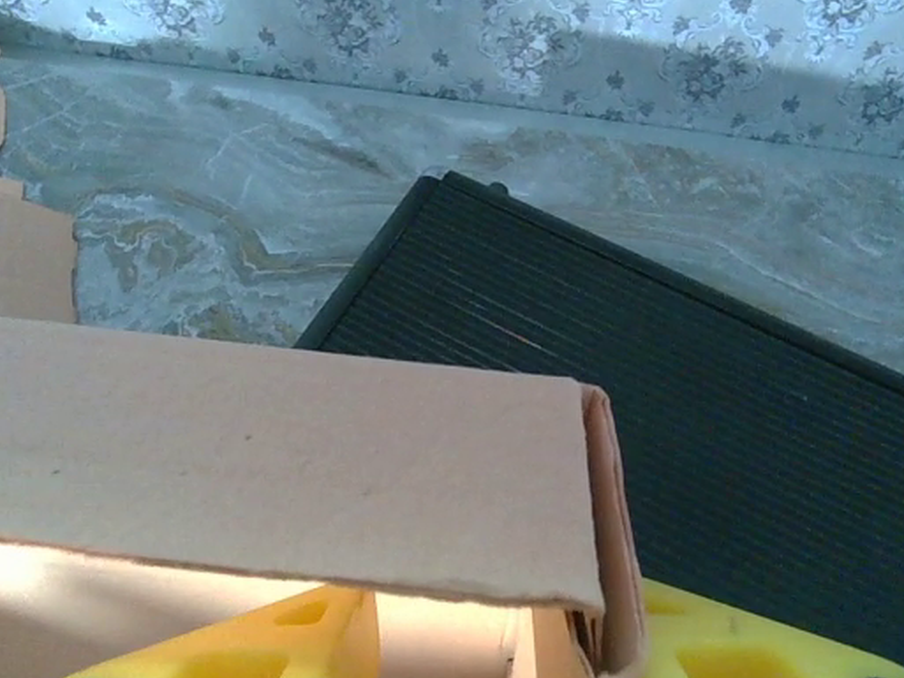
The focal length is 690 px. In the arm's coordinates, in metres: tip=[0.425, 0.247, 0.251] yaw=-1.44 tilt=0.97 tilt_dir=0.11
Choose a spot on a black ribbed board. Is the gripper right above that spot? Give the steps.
Black ribbed board: pixel (684, 437)
Where the gripper would land: (482, 609)
Error right in the picture ≈ 0.089 m
Error up in the picture ≈ 0.093 m
Picture right, in the arm's axes = (cos(yaw), sin(yaw)) = (cos(-1.44), sin(-1.44)) = (0.130, -0.991)
Picture up, in the arm's axes = (-sin(yaw), cos(yaw)) = (0.991, 0.130)
Move = error right × picture right + error up × picture up = 0.089 × (0.130, -0.991) + 0.093 × (0.991, 0.130) = (0.104, -0.076) m
Goal = tip + move = (0.425, 0.247) + (0.104, -0.076) = (0.529, 0.171) m
Distance to move = √(0.104² + (-0.076)²) = 0.129 m
Lined up (within 0.02 m)? 0.129 ≥ 0.02, so no
